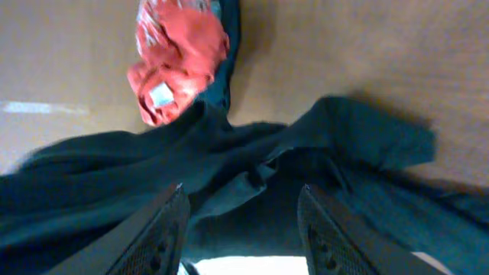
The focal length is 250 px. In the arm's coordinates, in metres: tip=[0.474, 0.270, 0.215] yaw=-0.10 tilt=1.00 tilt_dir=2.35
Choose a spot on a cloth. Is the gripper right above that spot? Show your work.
Cloth: at (182, 41)
Where the gripper would land: (414, 196)
Offset right in the image: about -0.261 m
Offset up in the image: about 0.222 m
Image right, in the arm's axes = (cos(yaw), sin(yaw)) = (cos(-0.10), sin(-0.10)) = (0.995, -0.100)
Image up, in the arm's axes = (-sin(yaw), cos(yaw)) = (0.100, 0.995)
Move = offset right * image right + offset up * image up = -0.261 * (0.995, -0.100) + 0.222 * (0.100, 0.995) = (-0.237, 0.247) m
Goal = tip + move = (0.474, 0.270) + (-0.237, 0.247) = (0.237, 0.517) m
Distance to move = sqrt((-0.237)^2 + 0.247^2) = 0.342 m
Lined up (within 0.02 m)? 0.342 >= 0.02, so no
